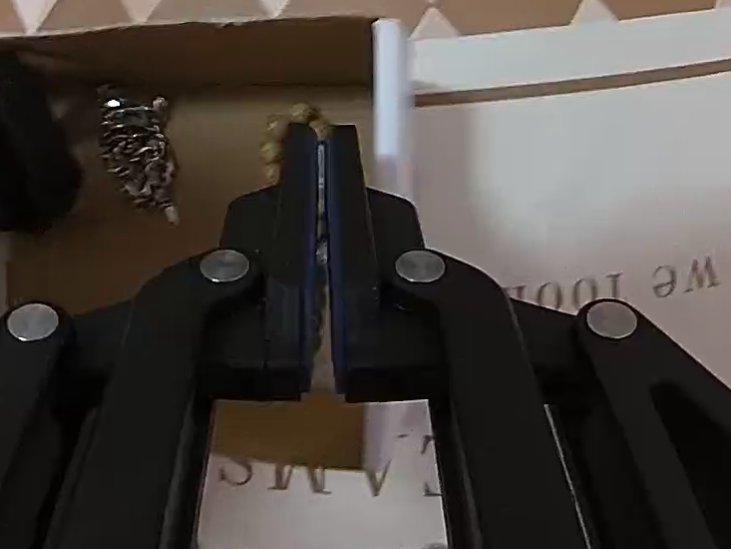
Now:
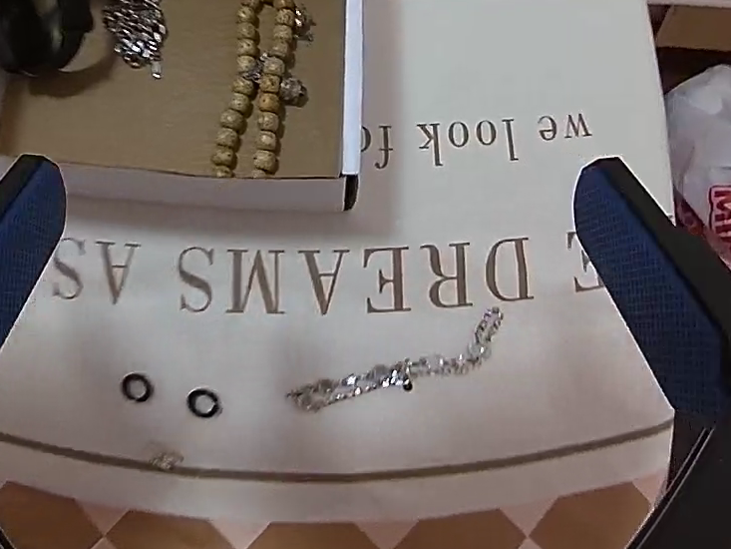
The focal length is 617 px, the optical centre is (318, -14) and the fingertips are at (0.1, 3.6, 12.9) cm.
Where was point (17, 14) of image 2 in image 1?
out of view
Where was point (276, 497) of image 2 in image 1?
out of view
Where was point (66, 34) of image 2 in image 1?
[52, 195]
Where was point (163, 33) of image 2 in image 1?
[172, 171]
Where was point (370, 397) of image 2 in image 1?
out of view
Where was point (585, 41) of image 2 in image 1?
[724, 144]
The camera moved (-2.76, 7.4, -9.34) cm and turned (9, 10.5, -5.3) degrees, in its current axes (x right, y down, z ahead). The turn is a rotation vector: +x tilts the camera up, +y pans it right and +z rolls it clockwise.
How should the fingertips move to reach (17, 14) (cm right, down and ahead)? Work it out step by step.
In image 1: out of view, so can't triangulate
Depth by eye ≈ 26.6 cm
Right of the camera ≈ -14.2 cm
Down from the camera ≈ 1.3 cm
Offset = (right, down, depth) - fingertips = (-14.2, 1.3, 26.6) - (0.1, 3.6, 12.9) = (-14.3, -2.3, 13.7) cm
Is that point where the fingertips would close? no
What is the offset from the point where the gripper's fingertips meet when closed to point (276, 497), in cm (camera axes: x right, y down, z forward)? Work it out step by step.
In image 1: out of view, so can't triangulate
Depth by eye ≈ 18.8 cm
Right of the camera ≈ -1.7 cm
Down from the camera ≈ 21.0 cm
Offset = (right, down, depth) - fingertips = (-1.7, 21.0, 18.8) - (0.1, 3.6, 12.9) = (-1.8, 17.4, 5.9) cm
Is that point where the fingertips would close? no
